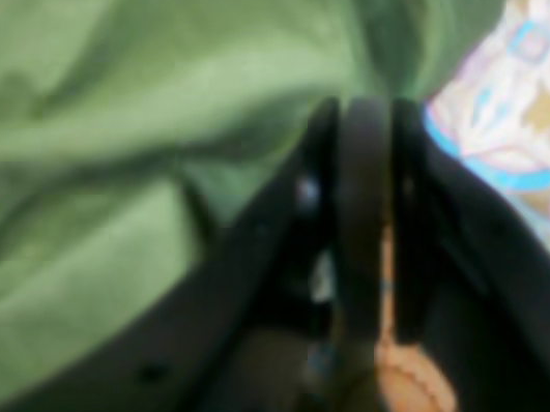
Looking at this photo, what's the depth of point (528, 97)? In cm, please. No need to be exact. It's about 16 cm away.
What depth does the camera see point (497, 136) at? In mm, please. 167 mm, roughly.
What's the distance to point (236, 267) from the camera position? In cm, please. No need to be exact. Maybe 8 cm.
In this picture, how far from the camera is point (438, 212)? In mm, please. Approximately 87 mm.
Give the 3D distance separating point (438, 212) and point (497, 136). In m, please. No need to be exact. Around 0.09 m, point to point.
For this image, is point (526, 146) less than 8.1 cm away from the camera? No
